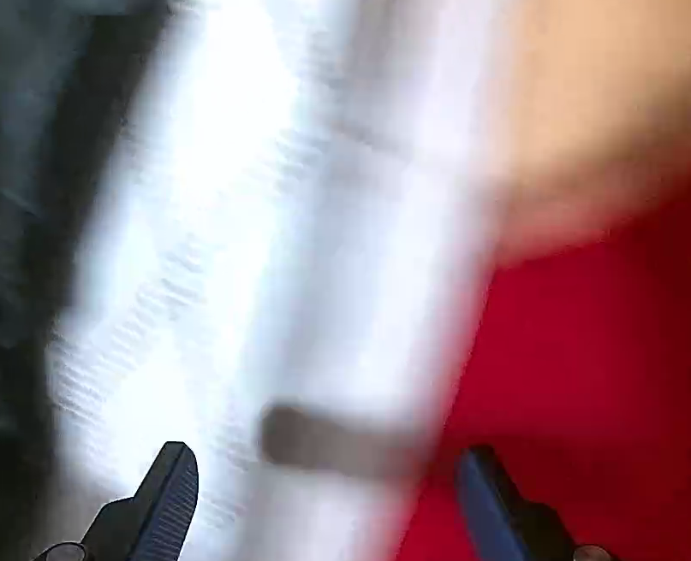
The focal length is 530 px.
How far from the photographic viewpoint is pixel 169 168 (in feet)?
0.417

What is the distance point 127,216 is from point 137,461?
0.236 feet

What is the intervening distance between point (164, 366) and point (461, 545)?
9.0cm

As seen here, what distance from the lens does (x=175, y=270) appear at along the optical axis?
0.130 meters

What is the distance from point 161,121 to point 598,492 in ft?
0.455

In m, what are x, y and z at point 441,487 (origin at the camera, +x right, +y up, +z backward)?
(0.022, -0.047, -0.112)

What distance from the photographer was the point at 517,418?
0.342 ft

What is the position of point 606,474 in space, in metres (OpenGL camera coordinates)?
(0.057, -0.041, -0.097)

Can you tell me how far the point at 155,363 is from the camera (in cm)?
13.5

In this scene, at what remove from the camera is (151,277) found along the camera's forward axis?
13.3 centimetres

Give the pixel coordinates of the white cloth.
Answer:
(263,215)

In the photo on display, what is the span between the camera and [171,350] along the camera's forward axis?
0.133 metres

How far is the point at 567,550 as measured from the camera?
0.238 ft

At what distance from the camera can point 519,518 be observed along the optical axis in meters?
0.085
